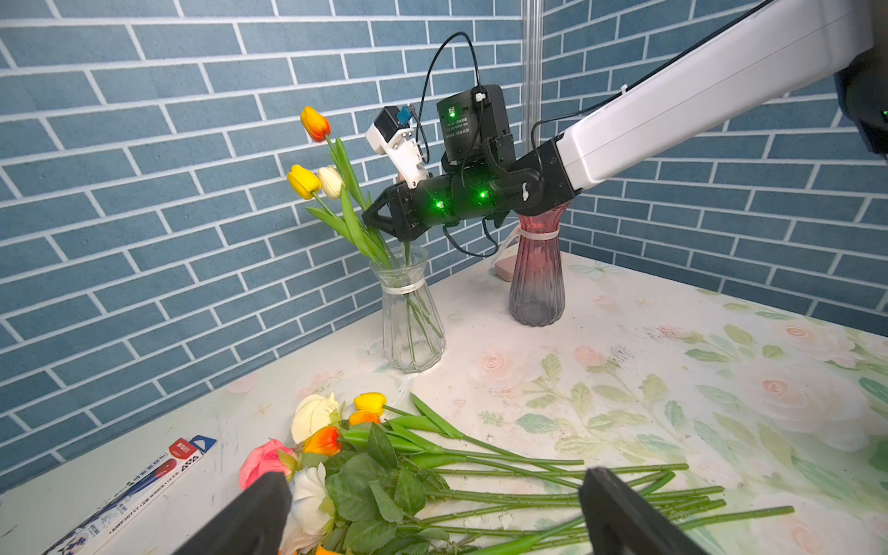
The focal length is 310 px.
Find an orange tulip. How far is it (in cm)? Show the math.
Pixel: (322, 444)
Endpoints: (305, 441), (339, 441)
Apparent size = 339 - 305 = 34 px
Physical size: about 4.1 cm
Depth = focal length * physical size / apparent size = 310 * 4.1 / 34 = 37.4 cm
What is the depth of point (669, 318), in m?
0.553
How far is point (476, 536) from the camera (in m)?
0.313
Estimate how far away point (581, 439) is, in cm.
38.5
